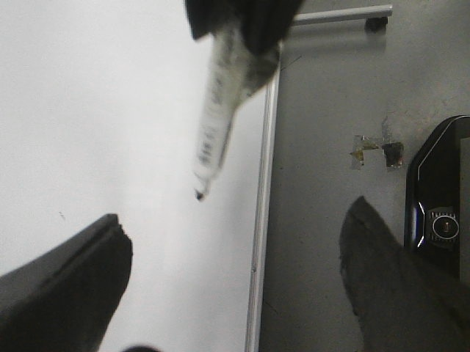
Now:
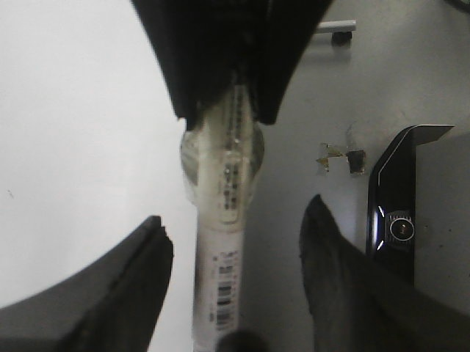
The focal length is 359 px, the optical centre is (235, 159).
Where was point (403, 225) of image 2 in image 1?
[447, 223]
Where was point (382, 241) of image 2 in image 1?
[422, 238]
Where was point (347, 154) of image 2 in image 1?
[383, 146]
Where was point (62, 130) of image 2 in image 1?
[109, 147]
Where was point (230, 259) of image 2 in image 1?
moved
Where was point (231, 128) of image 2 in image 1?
moved
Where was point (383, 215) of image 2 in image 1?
[423, 212]
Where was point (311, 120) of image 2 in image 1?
[344, 112]
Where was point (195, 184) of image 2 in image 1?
moved
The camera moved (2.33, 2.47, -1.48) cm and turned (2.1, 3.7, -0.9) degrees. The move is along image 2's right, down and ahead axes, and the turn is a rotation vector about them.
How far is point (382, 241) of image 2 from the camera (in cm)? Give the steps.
Same point in image 1: (422, 238)
Lens distortion: small
With the camera's turn undone = (422, 238) rotated by (-2.1, -3.7, 0.9) degrees = (394, 252)
Shift in x = 394 − 382 = 12 px
Pixels from centre = 394 − 235 = 159 px
Depth = (focal length × move right − pixels from centre × move ahead) ÷ shift = (359 × 2.33 − 159 × (-1.48)) ÷ 12 = (836.47 − (-235.32)) ÷ 12 = 1071.79 ÷ 12 = 89.3 cm
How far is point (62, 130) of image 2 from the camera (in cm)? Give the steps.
Same point in image 1: (109, 147)
Lens distortion: small
With the camera's turn undone = (109, 147) rotated by (-2.1, -3.7, 0.9) degrees = (83, 158)
Shift in y = 158 − 130 = 28 px
Pixels from centre = 158 − 159 = -1 px
Depth = (focal length × move down − pixels from centre × move ahead) ÷ shift = (359 × 2.47 − (-1) × (-1.48)) ÷ 28 = (886.73 − 1.48) ÷ 28 = 885.25 ÷ 28 = 31.6 cm
